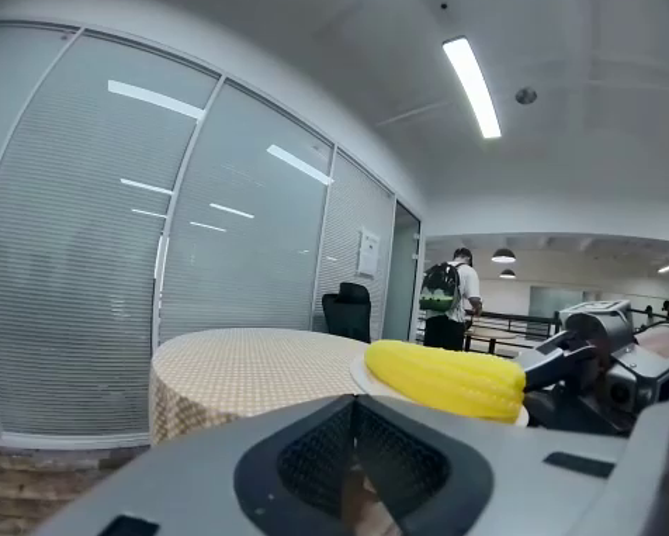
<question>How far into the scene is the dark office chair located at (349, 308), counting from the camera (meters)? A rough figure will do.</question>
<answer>1.53</answer>
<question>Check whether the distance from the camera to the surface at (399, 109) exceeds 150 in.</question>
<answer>nope</answer>
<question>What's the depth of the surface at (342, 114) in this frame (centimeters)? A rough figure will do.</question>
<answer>172</answer>
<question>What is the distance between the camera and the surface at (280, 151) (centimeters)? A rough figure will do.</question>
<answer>134</answer>
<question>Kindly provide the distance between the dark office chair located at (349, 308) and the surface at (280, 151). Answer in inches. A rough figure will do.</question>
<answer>47</answer>
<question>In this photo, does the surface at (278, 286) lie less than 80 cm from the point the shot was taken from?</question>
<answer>nope</answer>
